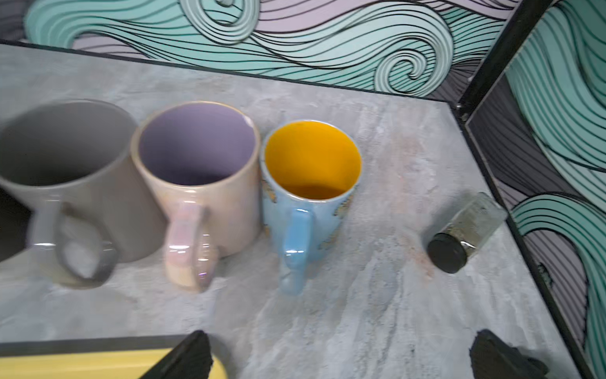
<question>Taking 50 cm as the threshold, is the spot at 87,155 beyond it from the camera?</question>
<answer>no</answer>
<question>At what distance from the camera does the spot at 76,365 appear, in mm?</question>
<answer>221 mm</answer>
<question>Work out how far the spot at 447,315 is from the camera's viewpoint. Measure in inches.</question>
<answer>10.4 in</answer>
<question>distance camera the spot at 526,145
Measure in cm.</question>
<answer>39.2 cm</answer>
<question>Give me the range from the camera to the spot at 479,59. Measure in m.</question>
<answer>0.467 m</answer>
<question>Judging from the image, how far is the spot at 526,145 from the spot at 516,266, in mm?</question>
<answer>208 mm</answer>
